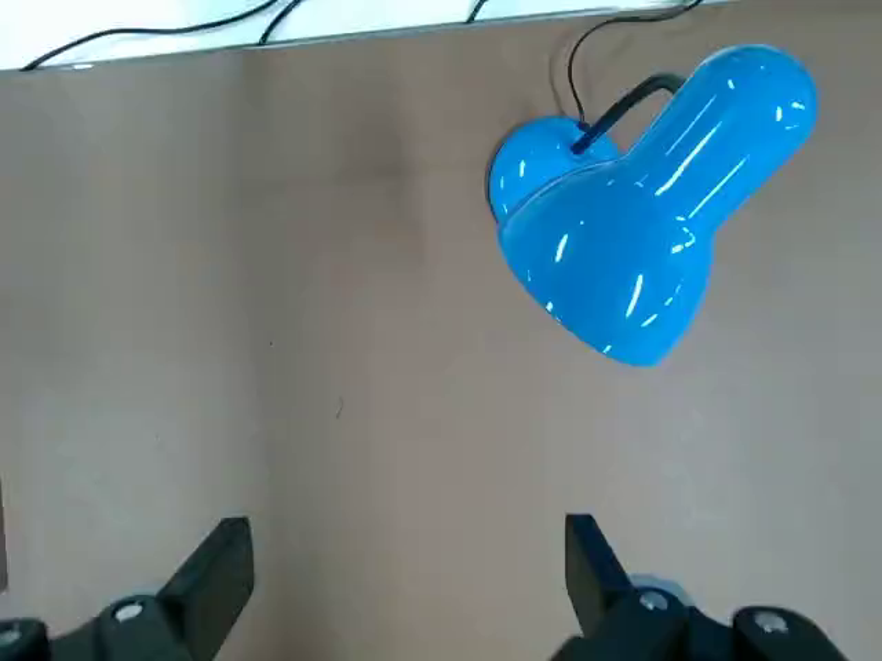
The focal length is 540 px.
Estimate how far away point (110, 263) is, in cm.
55.0
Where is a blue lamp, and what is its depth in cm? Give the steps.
Position in the image: (608, 233)
Edge pixels: (547, 310), (705, 61)
Size in pixels = sqrt((705 - 547)**2 + (310 - 61)**2) = 295 px
Actual size ~ 12.0 cm
Depth = focal length * actual size / size in pixels = 540 * 12.0 / 295 = 22.0 cm
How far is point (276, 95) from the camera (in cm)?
54.6
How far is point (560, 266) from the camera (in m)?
0.227
